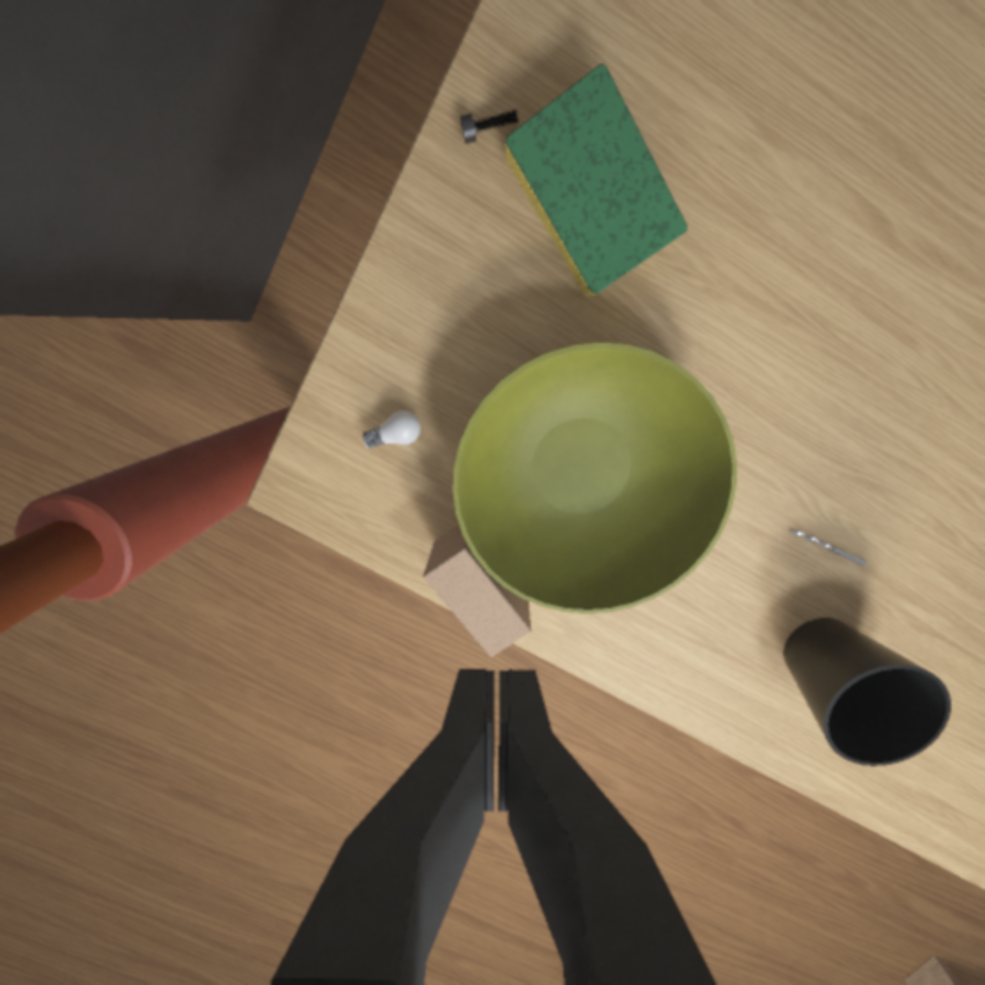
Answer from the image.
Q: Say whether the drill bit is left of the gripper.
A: no
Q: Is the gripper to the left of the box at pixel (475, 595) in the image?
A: no
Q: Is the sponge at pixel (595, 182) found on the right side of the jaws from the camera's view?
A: yes
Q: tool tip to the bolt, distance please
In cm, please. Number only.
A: 34.2
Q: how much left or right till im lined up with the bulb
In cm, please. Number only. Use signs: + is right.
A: -7.3
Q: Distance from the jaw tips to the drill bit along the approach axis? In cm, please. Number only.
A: 28.2
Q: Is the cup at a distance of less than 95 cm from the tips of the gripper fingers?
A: yes
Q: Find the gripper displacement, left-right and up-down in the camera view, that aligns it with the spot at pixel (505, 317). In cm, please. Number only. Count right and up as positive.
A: (0.4, 9.0)
